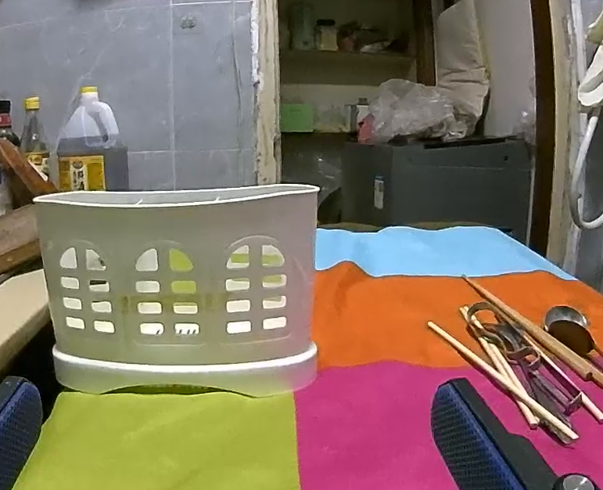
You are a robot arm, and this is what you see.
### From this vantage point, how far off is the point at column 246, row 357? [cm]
29.5

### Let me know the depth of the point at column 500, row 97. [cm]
157.6

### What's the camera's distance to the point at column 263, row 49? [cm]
89.3

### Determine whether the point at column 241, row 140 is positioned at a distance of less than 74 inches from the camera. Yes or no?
yes

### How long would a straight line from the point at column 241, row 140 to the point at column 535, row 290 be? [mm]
631

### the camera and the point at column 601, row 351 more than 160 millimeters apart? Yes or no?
yes

